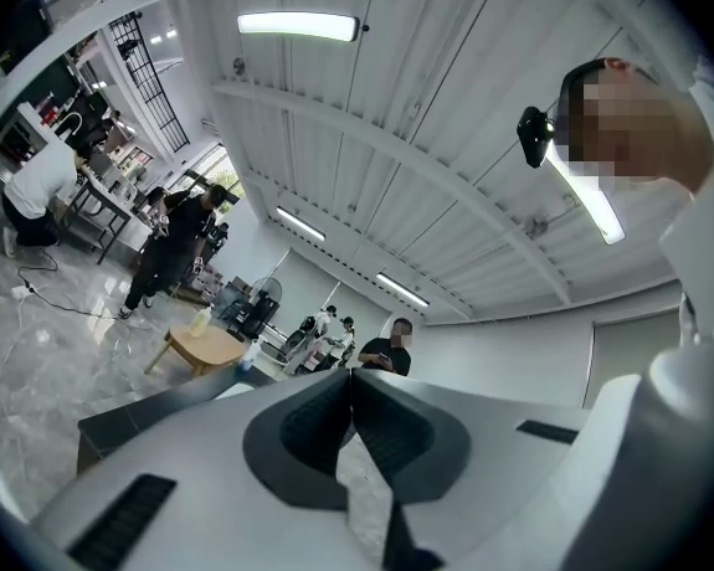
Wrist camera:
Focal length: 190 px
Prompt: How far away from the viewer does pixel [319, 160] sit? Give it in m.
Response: The depth is 2.26 meters.

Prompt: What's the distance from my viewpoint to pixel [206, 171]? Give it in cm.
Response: 520 centimeters from the camera.

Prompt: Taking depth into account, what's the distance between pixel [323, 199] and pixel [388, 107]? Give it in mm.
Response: My estimate is 1932 millimeters.

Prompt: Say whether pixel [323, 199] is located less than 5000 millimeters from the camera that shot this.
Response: Yep.

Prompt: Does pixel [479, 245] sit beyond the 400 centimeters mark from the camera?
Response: Nope.

